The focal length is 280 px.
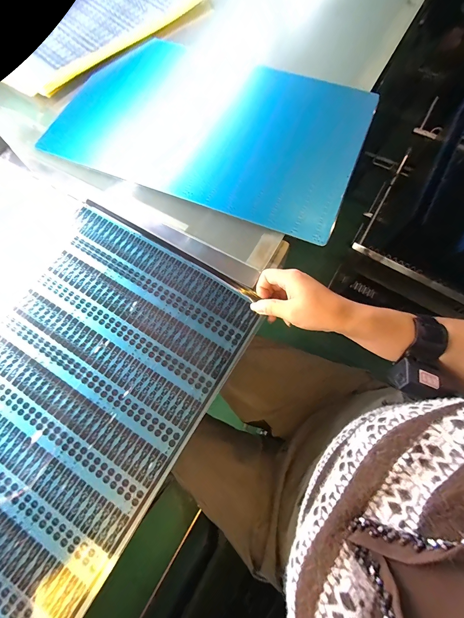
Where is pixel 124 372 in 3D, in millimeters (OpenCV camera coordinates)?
(-139, 83, 359)

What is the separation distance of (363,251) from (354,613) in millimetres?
574

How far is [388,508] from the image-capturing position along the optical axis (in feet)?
0.678

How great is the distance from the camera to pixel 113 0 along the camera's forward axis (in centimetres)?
58.9

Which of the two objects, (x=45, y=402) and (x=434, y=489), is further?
(x=45, y=402)

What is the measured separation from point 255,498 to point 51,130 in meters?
0.710

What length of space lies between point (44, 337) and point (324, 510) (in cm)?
38.2

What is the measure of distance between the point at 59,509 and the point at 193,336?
24.6cm

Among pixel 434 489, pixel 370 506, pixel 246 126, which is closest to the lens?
pixel 434 489

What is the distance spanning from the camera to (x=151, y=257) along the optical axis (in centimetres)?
40.1

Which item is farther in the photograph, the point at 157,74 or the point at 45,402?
the point at 157,74

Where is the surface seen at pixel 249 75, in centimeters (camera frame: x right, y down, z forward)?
(3.2, -43.4, 51.5)

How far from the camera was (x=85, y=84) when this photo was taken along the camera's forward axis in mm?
514

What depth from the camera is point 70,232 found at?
42.2 centimetres

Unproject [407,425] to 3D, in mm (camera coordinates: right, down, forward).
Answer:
(148, 98, 234)

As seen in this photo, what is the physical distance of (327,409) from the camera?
45.5 centimetres

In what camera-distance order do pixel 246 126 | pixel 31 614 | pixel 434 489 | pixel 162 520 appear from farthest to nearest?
pixel 162 520, pixel 246 126, pixel 31 614, pixel 434 489

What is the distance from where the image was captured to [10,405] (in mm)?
349

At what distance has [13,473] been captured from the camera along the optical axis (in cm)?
32.6

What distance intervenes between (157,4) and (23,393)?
78.1 centimetres

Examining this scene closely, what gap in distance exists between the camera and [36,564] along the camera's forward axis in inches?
11.85

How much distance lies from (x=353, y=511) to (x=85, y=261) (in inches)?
16.87

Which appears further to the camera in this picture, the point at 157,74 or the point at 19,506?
the point at 157,74
